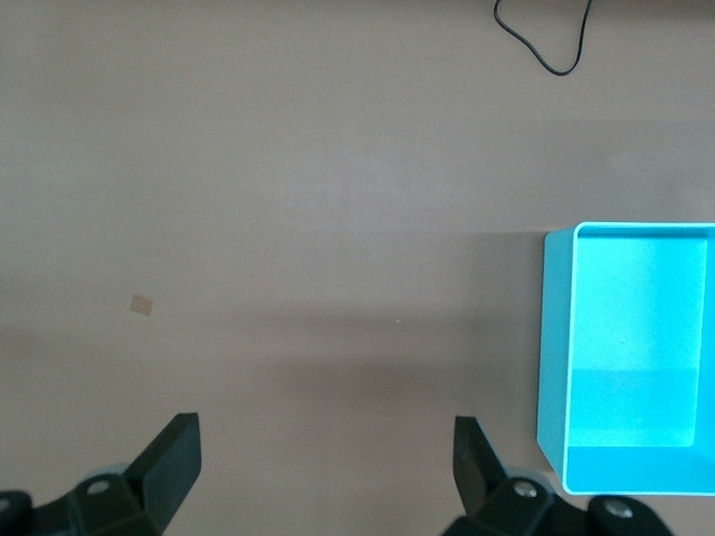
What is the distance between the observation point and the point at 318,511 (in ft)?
2.007

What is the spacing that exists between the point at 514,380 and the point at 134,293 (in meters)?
0.538

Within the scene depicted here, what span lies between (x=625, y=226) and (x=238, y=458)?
1.916 ft

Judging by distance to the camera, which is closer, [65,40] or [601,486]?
[601,486]

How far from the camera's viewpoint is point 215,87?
574mm

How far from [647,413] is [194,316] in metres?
0.644

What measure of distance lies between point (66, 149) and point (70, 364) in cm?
29.8

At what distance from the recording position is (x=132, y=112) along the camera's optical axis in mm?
576

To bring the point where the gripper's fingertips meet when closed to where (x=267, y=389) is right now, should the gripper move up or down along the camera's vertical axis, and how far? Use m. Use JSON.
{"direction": "down", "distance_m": 0.106}

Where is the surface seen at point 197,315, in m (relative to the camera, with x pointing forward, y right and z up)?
(0.594, -0.225, -0.063)

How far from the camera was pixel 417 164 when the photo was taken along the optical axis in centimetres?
57.9

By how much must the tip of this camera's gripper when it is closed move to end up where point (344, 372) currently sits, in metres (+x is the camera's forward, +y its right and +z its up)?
(0.434, -0.011, -0.082)

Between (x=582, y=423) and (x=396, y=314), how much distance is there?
0.304 m

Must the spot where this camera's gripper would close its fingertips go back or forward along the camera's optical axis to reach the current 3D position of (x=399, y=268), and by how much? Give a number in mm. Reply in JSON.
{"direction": "forward", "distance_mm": 424}

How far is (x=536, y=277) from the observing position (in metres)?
0.587

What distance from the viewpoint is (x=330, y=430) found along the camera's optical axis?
604mm

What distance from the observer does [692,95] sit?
0.570 meters

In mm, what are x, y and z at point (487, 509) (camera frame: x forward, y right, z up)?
(100, 30, -56)

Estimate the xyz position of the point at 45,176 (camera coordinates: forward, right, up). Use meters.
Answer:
(0.583, -0.429, 0.127)

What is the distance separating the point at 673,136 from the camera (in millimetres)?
574

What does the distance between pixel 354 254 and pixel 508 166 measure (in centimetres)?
23.8

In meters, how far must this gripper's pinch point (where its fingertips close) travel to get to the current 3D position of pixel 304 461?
0.495

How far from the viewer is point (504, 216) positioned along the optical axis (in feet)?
1.911
